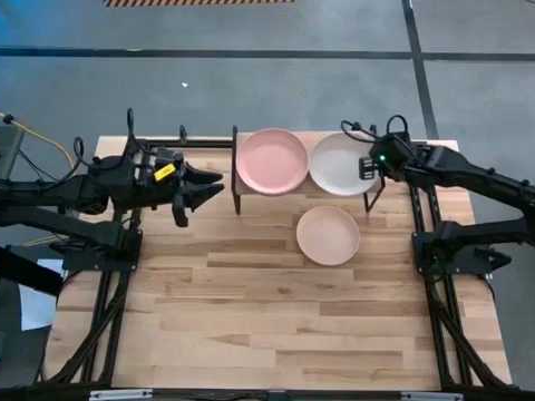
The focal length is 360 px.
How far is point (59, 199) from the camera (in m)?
0.675
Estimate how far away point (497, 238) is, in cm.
79.3
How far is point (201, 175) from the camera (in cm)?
72.1
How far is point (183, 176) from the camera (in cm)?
72.0
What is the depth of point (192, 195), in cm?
68.9
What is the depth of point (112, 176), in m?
0.596
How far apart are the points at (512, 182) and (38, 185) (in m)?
0.909
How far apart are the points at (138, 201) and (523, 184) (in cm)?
73.0
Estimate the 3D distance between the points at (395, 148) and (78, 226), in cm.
76.0
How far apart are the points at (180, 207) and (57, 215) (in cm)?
40.1
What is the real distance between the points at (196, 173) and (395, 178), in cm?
46.3
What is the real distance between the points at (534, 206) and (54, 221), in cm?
100.4
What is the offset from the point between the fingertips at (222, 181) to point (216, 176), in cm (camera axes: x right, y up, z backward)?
-1.2, 1.0, -0.8
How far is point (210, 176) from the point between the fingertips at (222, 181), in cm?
2.8
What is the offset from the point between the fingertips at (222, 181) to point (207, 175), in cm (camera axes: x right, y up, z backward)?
-3.0, 1.2, -0.5
